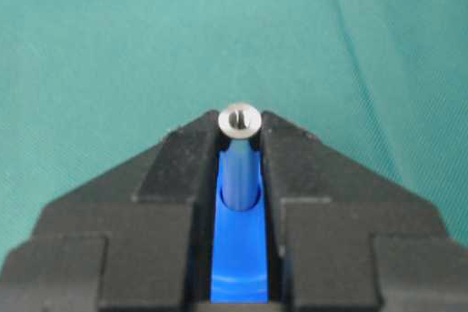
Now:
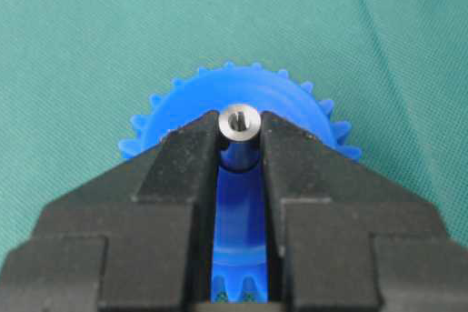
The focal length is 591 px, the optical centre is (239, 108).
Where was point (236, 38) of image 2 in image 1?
[239, 87]
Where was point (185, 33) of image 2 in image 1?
[193, 82]
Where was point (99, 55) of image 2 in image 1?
[116, 101]
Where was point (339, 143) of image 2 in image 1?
hidden
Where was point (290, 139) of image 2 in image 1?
on the gripper
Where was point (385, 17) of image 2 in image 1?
[373, 69]
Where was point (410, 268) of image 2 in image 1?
on the gripper
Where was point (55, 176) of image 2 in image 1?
hidden
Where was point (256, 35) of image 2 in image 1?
[257, 85]
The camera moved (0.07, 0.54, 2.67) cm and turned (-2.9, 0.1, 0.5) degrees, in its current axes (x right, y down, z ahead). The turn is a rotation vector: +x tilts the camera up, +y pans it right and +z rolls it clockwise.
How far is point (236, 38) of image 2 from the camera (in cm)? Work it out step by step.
Match in image 1: (239, 87)
Lens distortion: small
With the camera's turn undone = (239, 87) rotated by (2.9, -0.1, -0.5) degrees = (238, 57)
Disparity in y = 57 - 38 = 19 px
Pixels from centre = 57 - 108 = -51 px
Depth = (focal length * move down - pixels from centre * move ahead) / disparity = (591 * 0.54 - (-51) * 2.67) / 19 = (319.14 - (-136.17)) / 19 = 455.31 / 19 = 24.0 cm
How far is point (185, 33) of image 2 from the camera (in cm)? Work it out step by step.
Match in image 1: (193, 82)
Lens distortion: small
With the camera's turn undone = (193, 82) rotated by (2.9, -0.1, -0.5) degrees = (191, 52)
Disparity in y = 52 - 33 = 19 px
Pixels from centre = 52 - 108 = -56 px
Depth = (focal length * move down - pixels from centre * move ahead) / disparity = (591 * 0.54 - (-56) * 2.67) / 19 = (319.14 - (-149.52)) / 19 = 468.66 / 19 = 24.7 cm
